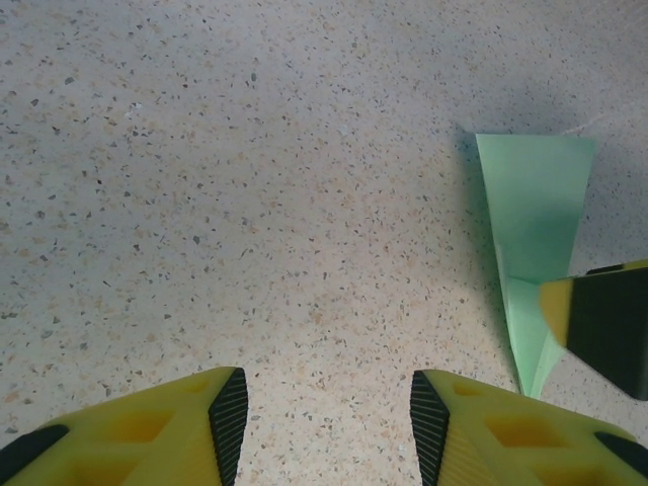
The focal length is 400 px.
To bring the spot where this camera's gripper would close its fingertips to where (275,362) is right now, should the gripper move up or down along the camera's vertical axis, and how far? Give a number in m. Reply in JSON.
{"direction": "down", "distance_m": 0.028}

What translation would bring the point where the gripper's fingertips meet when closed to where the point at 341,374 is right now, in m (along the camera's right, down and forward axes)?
(0.009, 0.039, 0.125)

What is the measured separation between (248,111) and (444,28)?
0.658 feet

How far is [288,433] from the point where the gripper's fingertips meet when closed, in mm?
124

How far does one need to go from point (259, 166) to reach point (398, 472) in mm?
189

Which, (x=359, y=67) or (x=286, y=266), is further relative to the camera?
(x=359, y=67)

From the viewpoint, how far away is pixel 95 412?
6.7cm

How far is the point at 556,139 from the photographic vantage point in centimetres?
30.2

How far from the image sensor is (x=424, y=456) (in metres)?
0.084

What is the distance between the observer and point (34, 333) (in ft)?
0.530

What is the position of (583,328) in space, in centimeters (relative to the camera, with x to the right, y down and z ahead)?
(12.4, 4.1, 18.7)

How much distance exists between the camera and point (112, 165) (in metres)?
0.189

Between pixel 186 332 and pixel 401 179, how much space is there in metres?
0.166

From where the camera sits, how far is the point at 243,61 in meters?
0.233

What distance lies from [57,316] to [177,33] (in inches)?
6.32

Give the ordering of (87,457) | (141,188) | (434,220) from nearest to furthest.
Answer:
(87,457) < (141,188) < (434,220)

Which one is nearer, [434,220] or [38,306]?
[38,306]

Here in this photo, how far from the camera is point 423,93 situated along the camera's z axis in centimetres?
29.5

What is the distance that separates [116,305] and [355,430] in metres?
0.139

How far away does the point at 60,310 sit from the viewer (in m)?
0.167

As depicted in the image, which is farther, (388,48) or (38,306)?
(388,48)

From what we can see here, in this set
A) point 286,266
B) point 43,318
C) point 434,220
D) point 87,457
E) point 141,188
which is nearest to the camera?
point 87,457

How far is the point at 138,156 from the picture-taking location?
0.640 ft

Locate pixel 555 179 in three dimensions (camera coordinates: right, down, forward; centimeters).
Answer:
(17.6, -4.8, 29.8)

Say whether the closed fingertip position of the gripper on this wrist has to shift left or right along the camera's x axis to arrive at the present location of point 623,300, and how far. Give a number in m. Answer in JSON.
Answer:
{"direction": "right", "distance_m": 0.131}

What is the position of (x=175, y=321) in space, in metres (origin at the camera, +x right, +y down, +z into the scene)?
(-0.070, 0.037, 0.186)

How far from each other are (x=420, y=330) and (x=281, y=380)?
0.095 m
